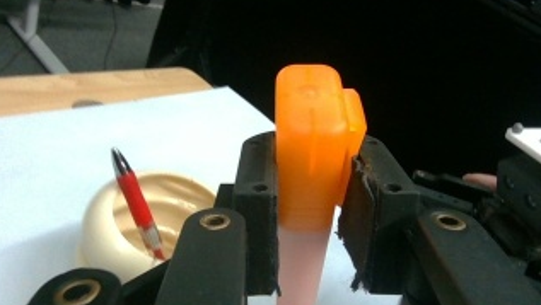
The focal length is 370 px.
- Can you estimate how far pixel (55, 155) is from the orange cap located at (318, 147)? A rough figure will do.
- It's about 0.36 m.
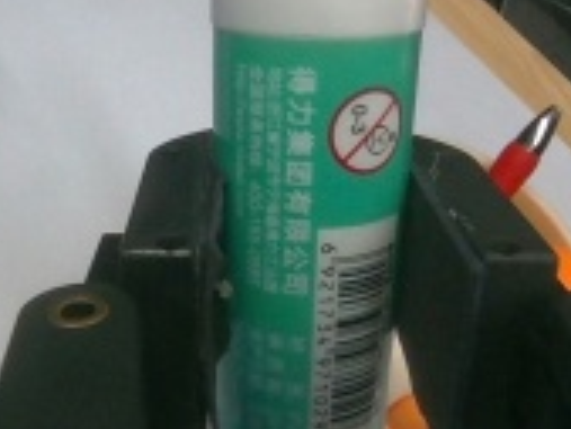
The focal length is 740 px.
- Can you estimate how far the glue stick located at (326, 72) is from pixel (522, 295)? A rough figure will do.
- It's about 0.03 m.
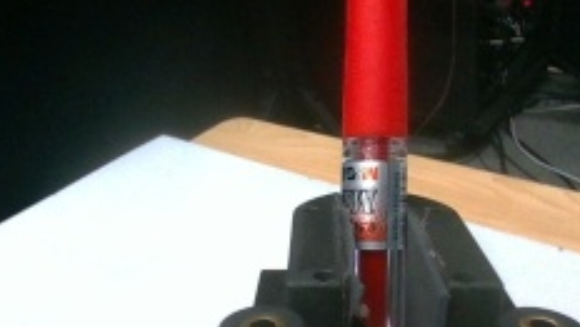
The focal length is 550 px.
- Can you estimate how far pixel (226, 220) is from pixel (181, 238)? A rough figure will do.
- It's about 0.04 m.
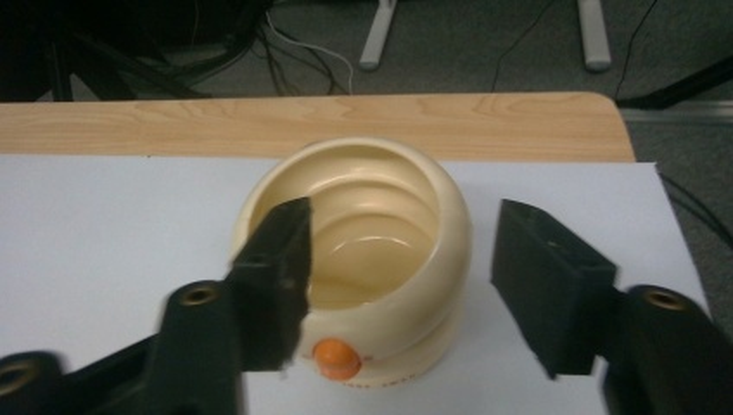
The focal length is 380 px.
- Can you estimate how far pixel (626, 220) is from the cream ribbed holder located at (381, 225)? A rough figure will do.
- It's about 0.16 m.
